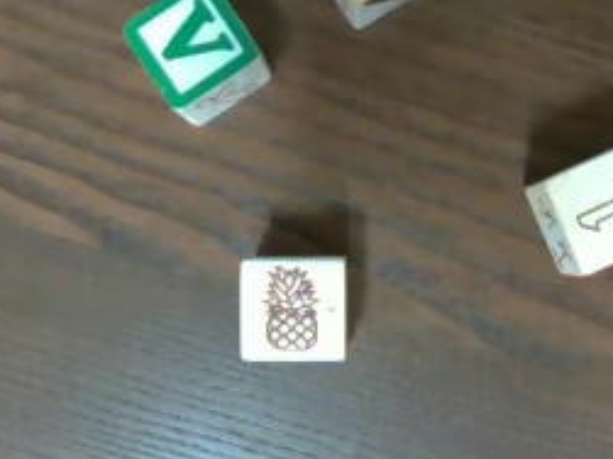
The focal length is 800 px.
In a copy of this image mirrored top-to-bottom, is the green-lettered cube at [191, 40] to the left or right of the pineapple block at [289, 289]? Left.
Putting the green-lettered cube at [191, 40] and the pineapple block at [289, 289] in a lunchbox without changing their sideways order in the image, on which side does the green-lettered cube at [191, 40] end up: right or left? Left.
